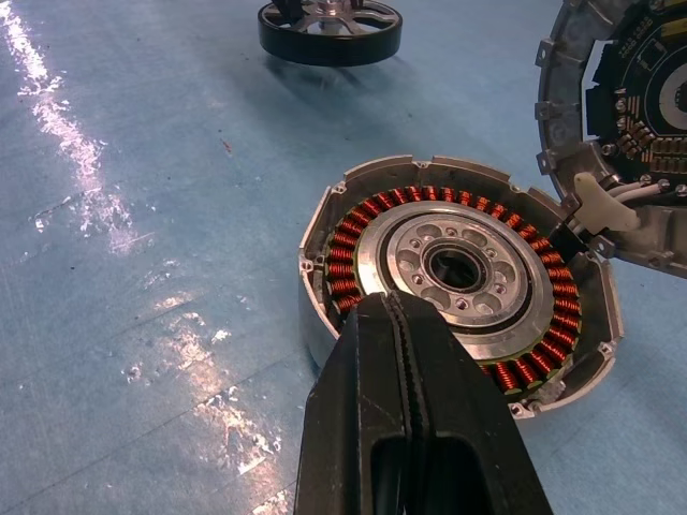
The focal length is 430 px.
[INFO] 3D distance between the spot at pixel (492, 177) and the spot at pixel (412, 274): 56 mm
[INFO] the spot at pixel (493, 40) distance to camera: 316 mm
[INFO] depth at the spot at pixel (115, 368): 130 mm
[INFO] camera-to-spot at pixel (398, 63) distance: 276 mm
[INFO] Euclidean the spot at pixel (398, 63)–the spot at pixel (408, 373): 255 mm
